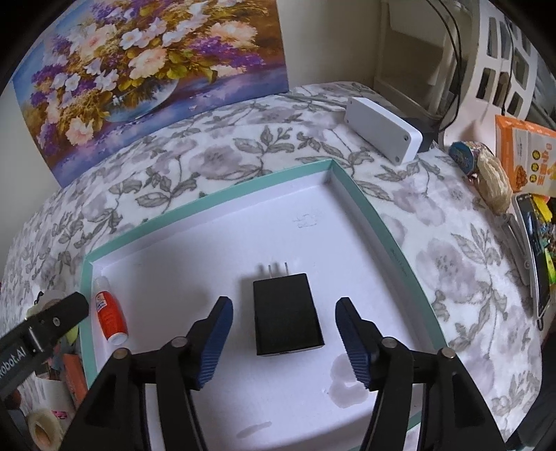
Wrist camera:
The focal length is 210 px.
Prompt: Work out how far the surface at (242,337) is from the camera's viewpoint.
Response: Measured from the camera, the surface at (242,337) is 0.147 meters away.

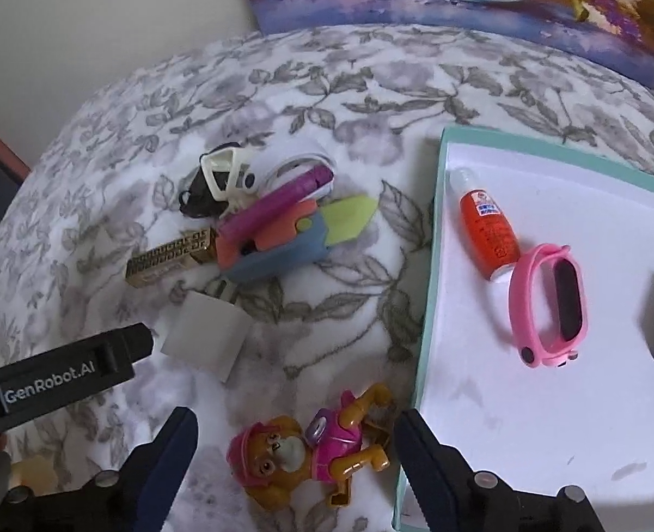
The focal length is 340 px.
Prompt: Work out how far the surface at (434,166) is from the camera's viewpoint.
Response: Measured from the camera, the surface at (434,166) is 0.223 meters away.

